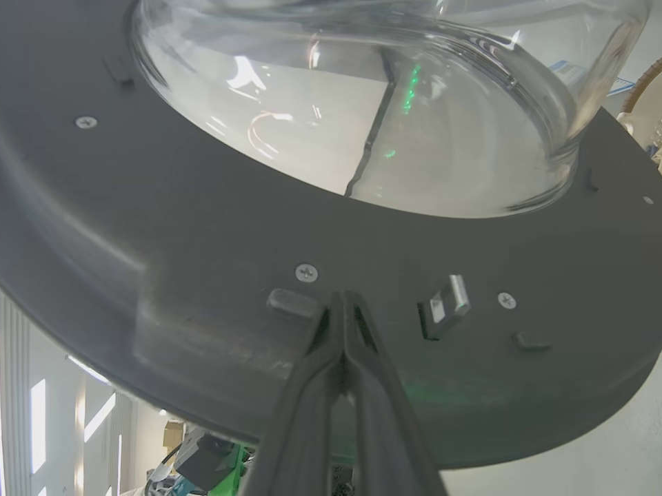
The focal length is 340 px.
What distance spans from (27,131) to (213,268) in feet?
0.237

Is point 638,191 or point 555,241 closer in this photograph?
point 555,241

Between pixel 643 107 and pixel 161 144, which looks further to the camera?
pixel 643 107

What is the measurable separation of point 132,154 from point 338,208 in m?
0.069

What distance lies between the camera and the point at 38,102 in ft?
0.347

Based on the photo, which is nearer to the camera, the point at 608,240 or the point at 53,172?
the point at 53,172

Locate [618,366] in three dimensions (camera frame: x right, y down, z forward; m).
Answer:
(0.105, 0.043, 0.122)

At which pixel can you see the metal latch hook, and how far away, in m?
[445,306], 0.110 m

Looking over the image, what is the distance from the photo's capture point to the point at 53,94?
0.109 m

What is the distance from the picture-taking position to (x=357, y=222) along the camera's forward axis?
12.1 cm

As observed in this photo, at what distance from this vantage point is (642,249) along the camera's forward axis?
0.160 meters

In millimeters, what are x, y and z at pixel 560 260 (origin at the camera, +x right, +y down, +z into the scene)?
(94, 5, 139)

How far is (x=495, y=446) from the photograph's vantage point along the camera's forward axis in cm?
10.1

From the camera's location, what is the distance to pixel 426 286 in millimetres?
116

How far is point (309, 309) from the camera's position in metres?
0.099

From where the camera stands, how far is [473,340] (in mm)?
110

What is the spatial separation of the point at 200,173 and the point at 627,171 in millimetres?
226

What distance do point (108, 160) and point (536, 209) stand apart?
16.8 centimetres
